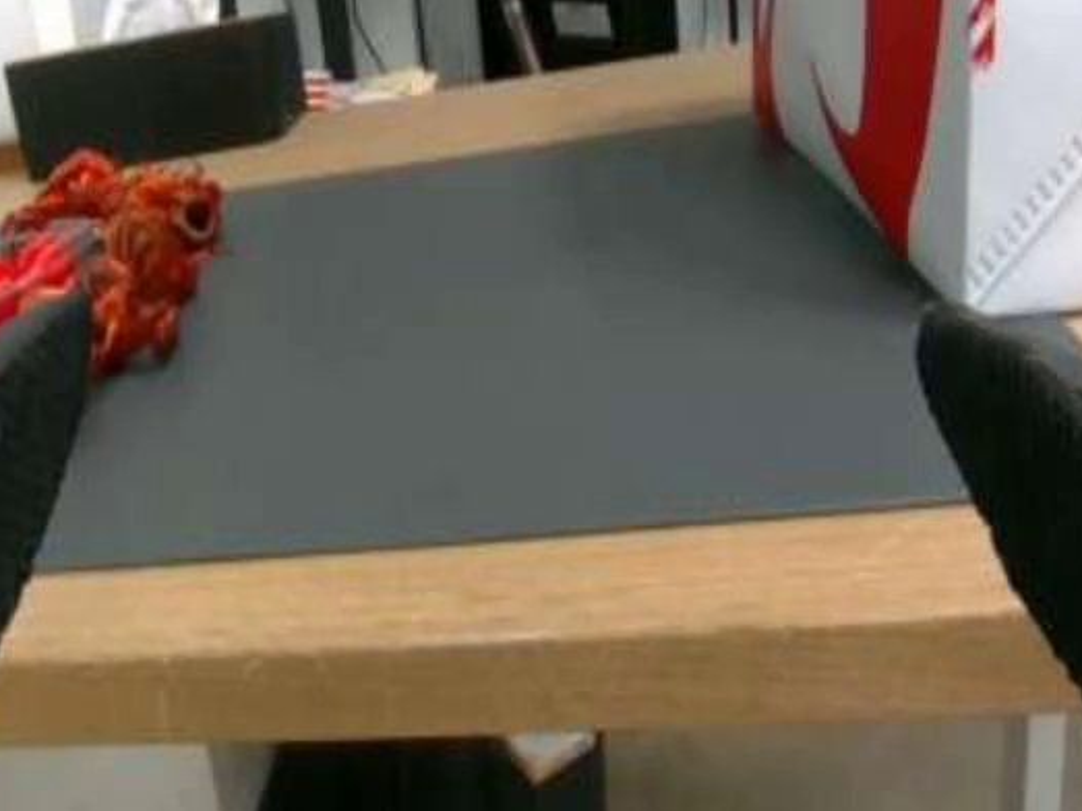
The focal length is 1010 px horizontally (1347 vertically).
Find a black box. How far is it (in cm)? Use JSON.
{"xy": [207, 87], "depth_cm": 82.5}
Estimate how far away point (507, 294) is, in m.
0.435
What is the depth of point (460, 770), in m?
1.287
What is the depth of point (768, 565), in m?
0.250
